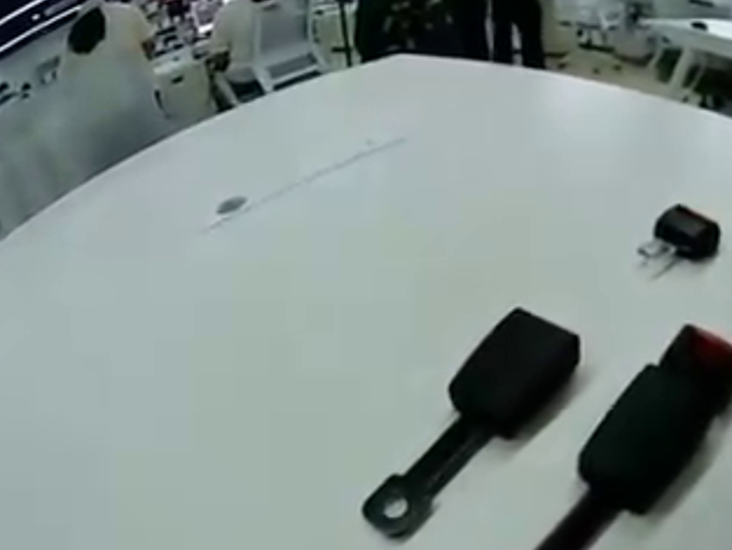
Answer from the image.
Give me the range from the camera to the spot at (x=719, y=445). Use inches. Roughly is fine. Write numbers in words.
eight inches
What depth does the camera see the spot at (x=209, y=169) at in inches? Roughly is fine. Write numbers in words.
twenty-eight inches
Report the depth value at the spot at (x=94, y=422). Use inches. Roughly is fine. Write numbers in words.
thirteen inches
So which is further, the spot at (x=419, y=64) or the spot at (x=396, y=134)?
the spot at (x=419, y=64)
I'd like the distance from the camera to the spot at (x=408, y=38). Use inches. Roughly is fine. Write numbers in words.
ninety-six inches
